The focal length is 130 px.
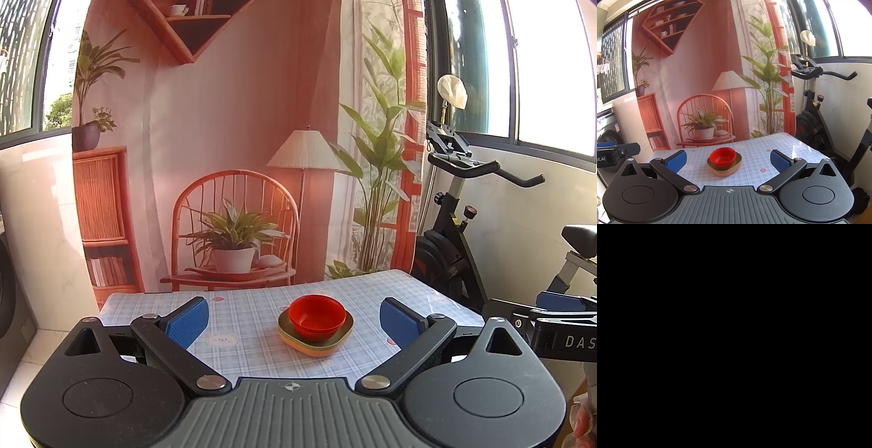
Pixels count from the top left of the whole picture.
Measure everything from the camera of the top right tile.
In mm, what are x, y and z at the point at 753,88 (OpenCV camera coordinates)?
(171, -227, 912)

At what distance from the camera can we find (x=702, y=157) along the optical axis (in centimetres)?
71.6

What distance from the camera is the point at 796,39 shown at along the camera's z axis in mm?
1244

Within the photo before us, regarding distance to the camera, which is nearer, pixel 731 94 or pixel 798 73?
pixel 798 73

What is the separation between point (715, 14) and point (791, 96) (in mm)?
870

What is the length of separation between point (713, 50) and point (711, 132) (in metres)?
0.611

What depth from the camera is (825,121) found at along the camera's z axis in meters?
1.035

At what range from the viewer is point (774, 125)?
3.320 ft

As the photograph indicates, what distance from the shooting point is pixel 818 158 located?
0.522m

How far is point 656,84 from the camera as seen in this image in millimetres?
843

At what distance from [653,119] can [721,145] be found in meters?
0.606

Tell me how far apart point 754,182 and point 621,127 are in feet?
5.536

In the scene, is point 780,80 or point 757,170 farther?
point 780,80

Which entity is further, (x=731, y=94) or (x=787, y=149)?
(x=731, y=94)

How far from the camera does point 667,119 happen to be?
0.933m

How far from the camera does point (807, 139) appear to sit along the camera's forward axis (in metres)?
0.933

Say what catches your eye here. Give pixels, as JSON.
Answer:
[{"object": "washing machine", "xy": [607, 136]}]

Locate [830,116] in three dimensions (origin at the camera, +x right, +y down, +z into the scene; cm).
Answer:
(97.3, -3.7, 96.6)
